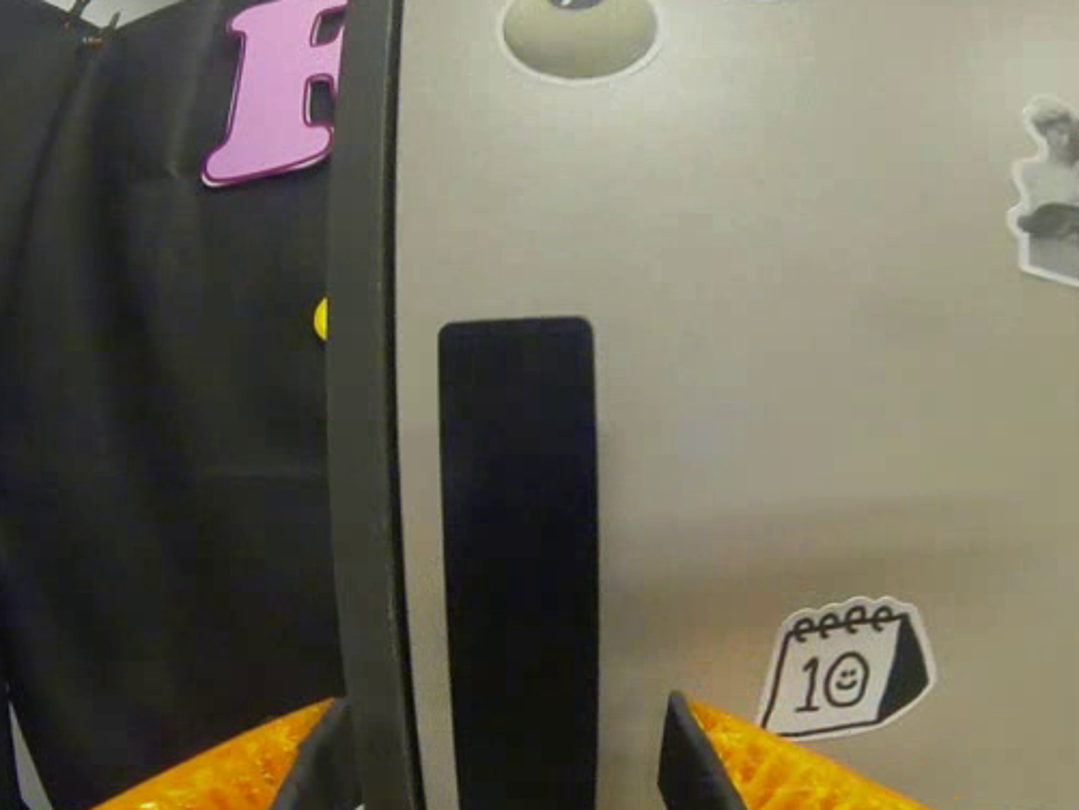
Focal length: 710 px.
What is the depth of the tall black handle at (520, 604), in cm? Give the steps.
Physical size ≈ 3.7 cm
Edge pixels: (445, 606), (597, 602)
Apparent size = sqrt((597 - 445)^2 + (606 - 602)^2) = 152 px
Depth = focal length * physical size / apparent size = 710 * 3.7 / 152 = 17.3 cm
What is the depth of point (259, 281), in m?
0.70
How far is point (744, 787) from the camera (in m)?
0.11
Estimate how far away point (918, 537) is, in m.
0.15
